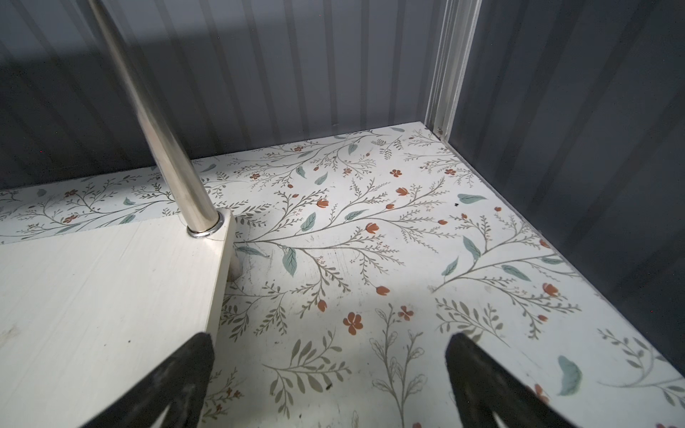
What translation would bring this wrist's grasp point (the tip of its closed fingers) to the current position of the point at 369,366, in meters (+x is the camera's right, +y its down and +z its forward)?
(0.031, 0.061, 0.086)

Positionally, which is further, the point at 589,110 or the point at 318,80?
the point at 318,80

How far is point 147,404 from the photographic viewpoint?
0.206ft

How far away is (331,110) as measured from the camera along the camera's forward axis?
44.2 cm

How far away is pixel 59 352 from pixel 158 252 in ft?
0.238

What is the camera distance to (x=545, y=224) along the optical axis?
29.4 cm

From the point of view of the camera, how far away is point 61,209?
1.166 feet

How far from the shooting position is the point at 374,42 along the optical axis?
0.385 m

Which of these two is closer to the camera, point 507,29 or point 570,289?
point 570,289

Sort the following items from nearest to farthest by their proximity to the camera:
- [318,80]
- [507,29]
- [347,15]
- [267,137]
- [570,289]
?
[570,289], [507,29], [347,15], [318,80], [267,137]

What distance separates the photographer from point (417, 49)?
40.1 cm

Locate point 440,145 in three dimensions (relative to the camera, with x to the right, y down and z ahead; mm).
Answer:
(177, -95, 385)

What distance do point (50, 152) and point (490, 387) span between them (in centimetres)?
65.8

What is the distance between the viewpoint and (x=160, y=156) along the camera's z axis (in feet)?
0.530

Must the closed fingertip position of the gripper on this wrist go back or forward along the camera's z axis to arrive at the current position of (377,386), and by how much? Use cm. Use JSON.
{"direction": "forward", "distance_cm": 7.7}

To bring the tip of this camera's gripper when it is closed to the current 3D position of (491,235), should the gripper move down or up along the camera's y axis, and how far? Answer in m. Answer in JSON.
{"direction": "up", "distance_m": 0.024}

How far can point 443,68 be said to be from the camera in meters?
0.414

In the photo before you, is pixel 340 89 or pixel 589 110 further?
pixel 340 89

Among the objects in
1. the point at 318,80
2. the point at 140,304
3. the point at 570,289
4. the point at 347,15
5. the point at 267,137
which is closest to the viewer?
the point at 140,304

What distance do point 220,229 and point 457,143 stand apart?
1.412 ft

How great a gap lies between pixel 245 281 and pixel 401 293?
15.3 cm

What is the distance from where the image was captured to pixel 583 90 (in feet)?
0.761

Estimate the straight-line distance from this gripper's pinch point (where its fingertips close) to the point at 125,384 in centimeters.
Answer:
11.6

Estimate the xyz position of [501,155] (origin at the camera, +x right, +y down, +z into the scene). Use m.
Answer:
(0.247, -0.071, 0.346)

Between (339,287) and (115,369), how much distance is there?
159 millimetres

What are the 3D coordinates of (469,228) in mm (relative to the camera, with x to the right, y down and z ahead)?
(153, 21, 264)

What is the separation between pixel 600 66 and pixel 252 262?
37.5 cm
